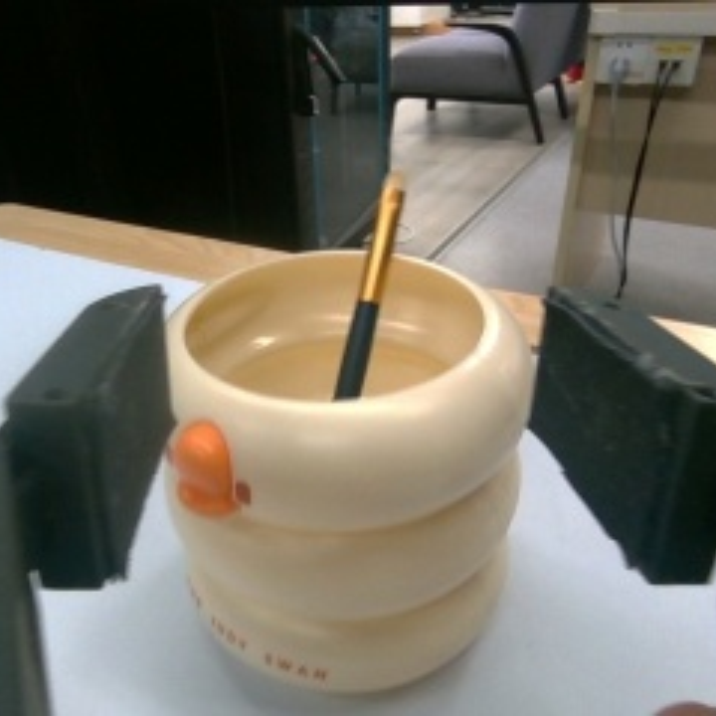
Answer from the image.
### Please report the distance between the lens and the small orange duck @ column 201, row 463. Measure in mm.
Its depth is about 138 mm.

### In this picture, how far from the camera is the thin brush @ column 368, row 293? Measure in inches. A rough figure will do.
Approximately 7 in.

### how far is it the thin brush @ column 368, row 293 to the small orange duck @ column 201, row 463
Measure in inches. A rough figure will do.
They're about 3 in apart.

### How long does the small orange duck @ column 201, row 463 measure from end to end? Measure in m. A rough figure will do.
Somewhere around 0.02 m.

